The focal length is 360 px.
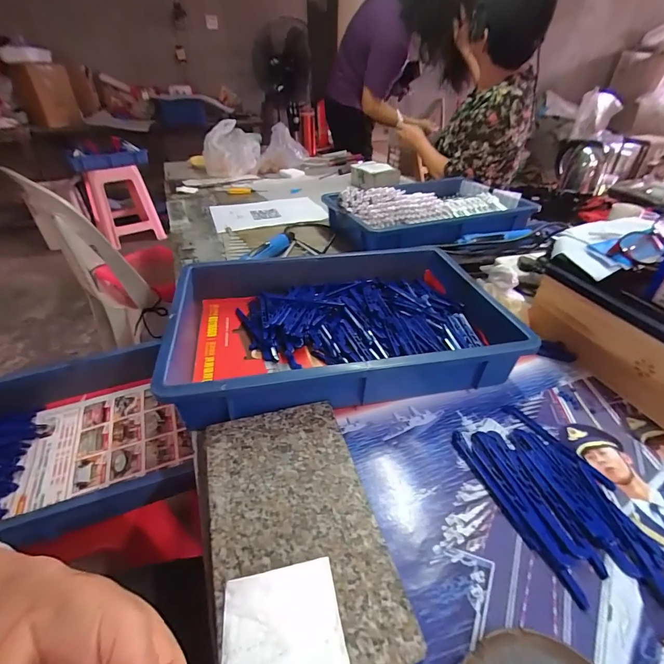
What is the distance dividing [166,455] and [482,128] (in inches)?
46.84

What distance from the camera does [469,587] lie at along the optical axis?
0.28 metres

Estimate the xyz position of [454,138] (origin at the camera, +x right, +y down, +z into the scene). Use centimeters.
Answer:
(40.9, -64.4, 119.1)

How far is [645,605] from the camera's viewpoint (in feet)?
0.91

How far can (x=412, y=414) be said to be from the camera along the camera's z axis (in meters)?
0.42

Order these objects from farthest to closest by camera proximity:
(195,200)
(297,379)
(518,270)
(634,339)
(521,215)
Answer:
(195,200) > (521,215) > (518,270) > (634,339) > (297,379)

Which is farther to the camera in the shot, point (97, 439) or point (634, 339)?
point (97, 439)

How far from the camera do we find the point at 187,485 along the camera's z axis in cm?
49.7

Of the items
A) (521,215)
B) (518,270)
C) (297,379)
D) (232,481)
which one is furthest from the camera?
(521,215)

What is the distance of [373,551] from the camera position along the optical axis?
0.916ft

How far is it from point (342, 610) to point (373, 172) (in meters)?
1.18

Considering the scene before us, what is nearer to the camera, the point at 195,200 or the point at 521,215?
the point at 521,215

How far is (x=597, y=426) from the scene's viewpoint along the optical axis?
415mm

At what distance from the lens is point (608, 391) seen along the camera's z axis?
462 millimetres

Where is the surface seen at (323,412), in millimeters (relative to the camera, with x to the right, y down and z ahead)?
(-9, 88, 393)

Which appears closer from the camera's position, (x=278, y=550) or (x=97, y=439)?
(x=278, y=550)

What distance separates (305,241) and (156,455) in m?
0.53

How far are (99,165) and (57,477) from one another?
7.882 feet

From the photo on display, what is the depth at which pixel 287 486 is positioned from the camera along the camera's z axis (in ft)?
1.06

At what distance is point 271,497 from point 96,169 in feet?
8.92

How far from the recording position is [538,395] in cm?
45.2

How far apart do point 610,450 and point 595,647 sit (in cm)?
19.9

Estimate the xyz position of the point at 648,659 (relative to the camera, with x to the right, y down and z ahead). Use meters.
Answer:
(0.222, 0.229, 0.251)
